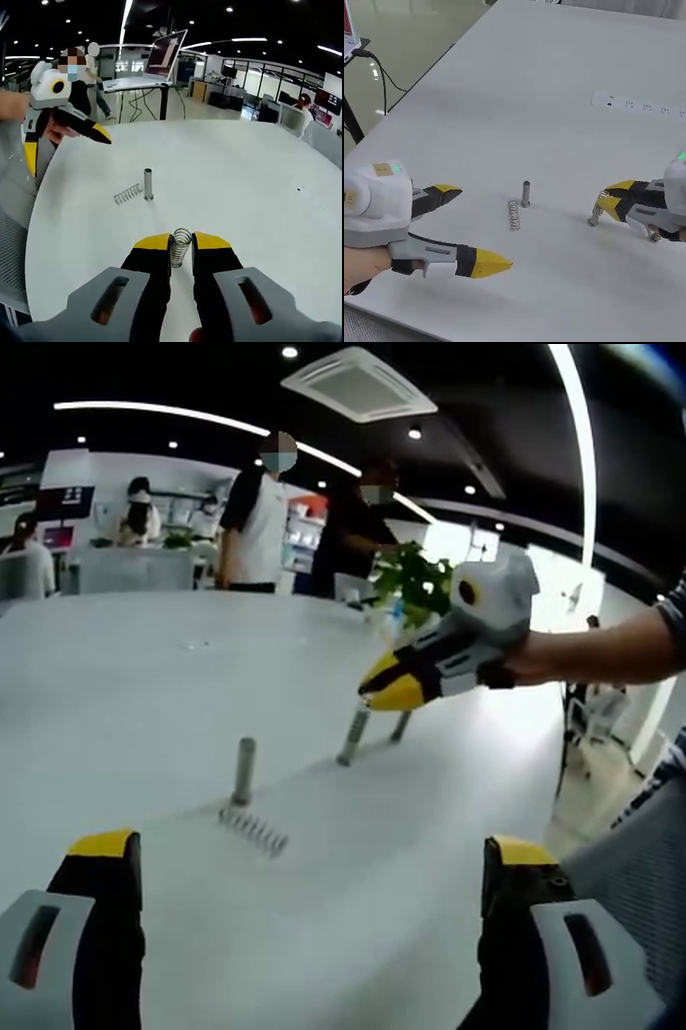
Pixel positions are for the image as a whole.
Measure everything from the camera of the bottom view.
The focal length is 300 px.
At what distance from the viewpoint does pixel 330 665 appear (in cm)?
56.9

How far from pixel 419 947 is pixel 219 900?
0.128 m

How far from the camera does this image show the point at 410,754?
34.9 centimetres

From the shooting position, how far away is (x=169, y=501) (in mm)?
3386

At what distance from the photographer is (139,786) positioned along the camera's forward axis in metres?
0.190

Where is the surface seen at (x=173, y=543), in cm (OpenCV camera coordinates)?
(-180.1, -159.4, 265.4)

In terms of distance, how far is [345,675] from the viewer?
1.759 feet

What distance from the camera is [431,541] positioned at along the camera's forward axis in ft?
16.813

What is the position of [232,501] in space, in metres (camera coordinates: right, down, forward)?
(-0.486, -0.854, 1.130)

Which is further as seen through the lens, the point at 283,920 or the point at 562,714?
the point at 562,714

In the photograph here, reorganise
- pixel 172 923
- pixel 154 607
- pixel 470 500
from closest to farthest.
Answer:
pixel 172 923
pixel 154 607
pixel 470 500

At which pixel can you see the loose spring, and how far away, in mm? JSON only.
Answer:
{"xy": [254, 832], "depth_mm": 192}

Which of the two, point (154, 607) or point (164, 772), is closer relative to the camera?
point (164, 772)

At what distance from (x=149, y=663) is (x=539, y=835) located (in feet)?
1.829

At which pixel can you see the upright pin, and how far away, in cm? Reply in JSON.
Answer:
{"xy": [245, 771], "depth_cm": 20.1}

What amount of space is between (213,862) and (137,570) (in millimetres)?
1108

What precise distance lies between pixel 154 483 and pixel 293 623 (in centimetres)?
449.8

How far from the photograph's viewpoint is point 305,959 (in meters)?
0.115

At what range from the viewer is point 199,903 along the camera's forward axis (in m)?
0.128
